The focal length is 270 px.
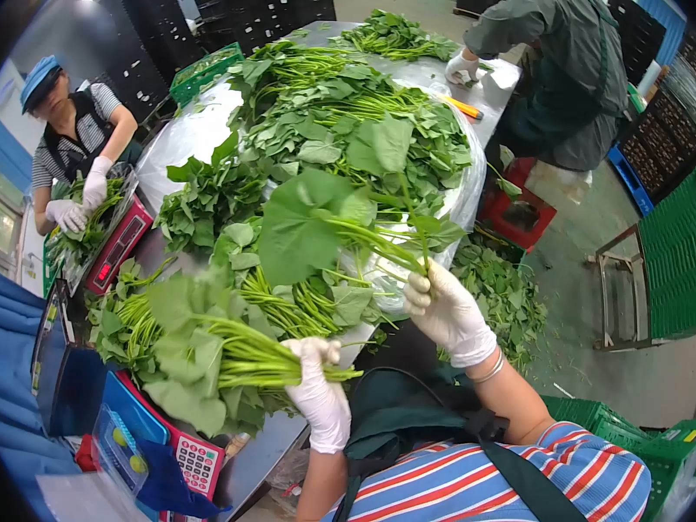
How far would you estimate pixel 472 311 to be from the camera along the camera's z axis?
0.880 feet

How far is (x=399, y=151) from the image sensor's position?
7.34 inches

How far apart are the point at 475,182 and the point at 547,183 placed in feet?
1.76

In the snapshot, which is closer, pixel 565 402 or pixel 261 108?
pixel 261 108

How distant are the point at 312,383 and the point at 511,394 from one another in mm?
259

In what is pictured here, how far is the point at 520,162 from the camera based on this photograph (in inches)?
35.18

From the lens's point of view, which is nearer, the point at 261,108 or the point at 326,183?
the point at 326,183

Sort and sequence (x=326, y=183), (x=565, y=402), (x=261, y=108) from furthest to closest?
(x=565, y=402), (x=261, y=108), (x=326, y=183)

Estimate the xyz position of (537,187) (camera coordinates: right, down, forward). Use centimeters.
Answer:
(72.5, -29.0, 81.3)

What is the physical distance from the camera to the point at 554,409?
775 mm

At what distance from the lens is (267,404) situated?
33.1cm

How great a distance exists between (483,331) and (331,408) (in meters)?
0.19

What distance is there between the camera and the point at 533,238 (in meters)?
1.14

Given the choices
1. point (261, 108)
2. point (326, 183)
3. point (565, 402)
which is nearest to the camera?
point (326, 183)

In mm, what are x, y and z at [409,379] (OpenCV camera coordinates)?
(104, 202, 417)

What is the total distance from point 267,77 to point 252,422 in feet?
2.40

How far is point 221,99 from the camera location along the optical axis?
0.82 metres

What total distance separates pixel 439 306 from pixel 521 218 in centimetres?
141.0

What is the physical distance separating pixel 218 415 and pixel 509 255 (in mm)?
1294

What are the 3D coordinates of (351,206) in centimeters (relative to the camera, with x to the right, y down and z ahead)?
(0.2, -3.9, 19.0)

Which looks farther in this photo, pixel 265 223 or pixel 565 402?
pixel 565 402

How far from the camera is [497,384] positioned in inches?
11.02

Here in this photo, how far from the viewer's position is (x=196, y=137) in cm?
73.1
